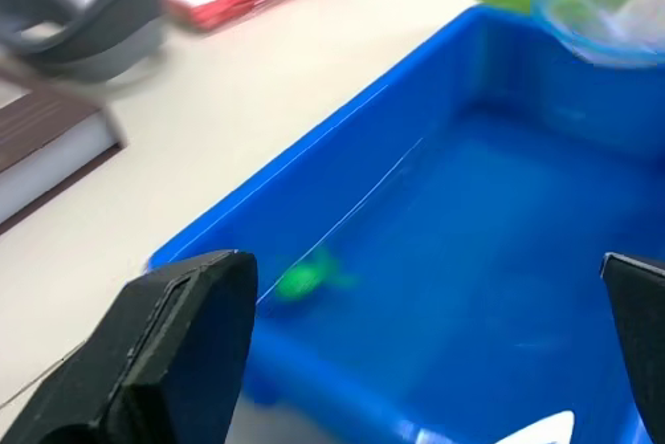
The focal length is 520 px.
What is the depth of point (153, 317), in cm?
6.5
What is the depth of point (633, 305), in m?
0.088
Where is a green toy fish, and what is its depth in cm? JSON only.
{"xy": [315, 271], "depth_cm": 28.3}
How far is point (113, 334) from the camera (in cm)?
6.3
